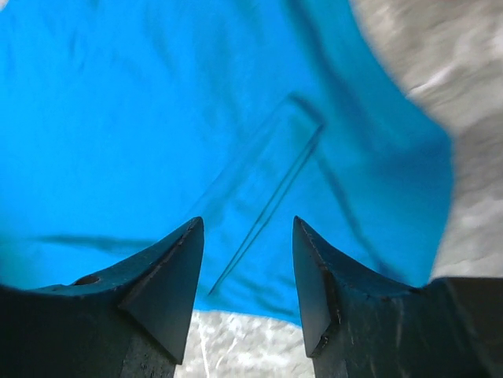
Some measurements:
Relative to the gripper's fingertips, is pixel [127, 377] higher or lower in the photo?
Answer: lower
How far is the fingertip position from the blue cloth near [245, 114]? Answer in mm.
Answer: 97
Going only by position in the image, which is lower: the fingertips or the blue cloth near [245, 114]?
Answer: the fingertips
